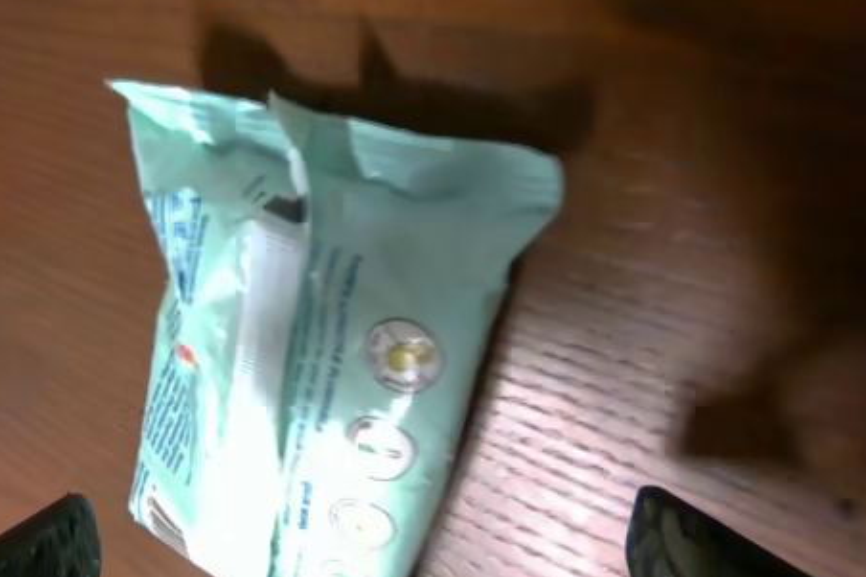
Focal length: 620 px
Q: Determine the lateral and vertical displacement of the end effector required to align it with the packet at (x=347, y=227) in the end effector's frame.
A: left: 1 mm, up: 44 mm
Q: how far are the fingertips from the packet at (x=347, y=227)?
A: ~49 mm
